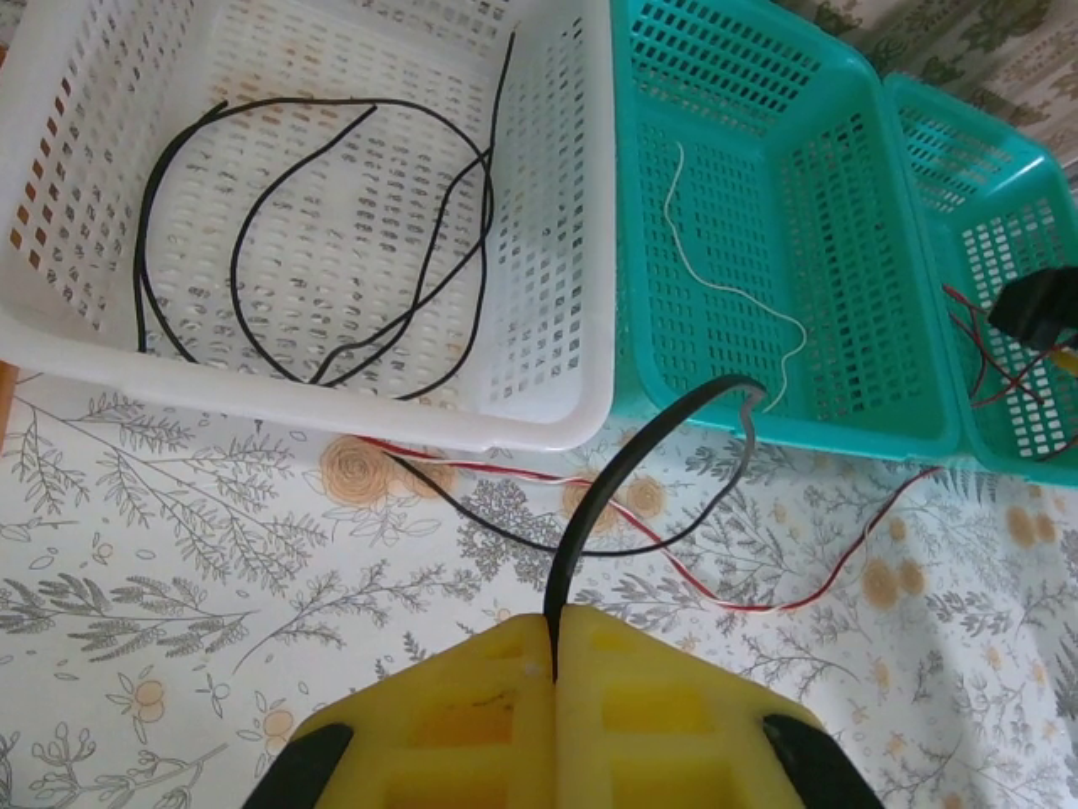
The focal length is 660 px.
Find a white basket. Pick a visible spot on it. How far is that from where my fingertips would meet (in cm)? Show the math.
Where the fingertips would meet: pixel (557, 645), depth ~ 9.4 cm
White basket: pixel (103, 80), depth ~ 29.4 cm
Ahead = object depth - fingertip depth = 29.4 - 9.4 = 20.0 cm
Right of the fingertips ~ -20.2 cm
Down from the fingertips ~ -18.2 cm
Distance = sqrt(ahead**2 + right**2 + down**2) = sqrt(20.0**2 + (-20.2)**2 + (-18.2)**2) = 33.8 cm
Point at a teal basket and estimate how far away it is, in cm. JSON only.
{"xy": [994, 194], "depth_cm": 67.5}
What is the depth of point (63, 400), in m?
0.311
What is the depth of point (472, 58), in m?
0.470
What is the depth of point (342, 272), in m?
0.388
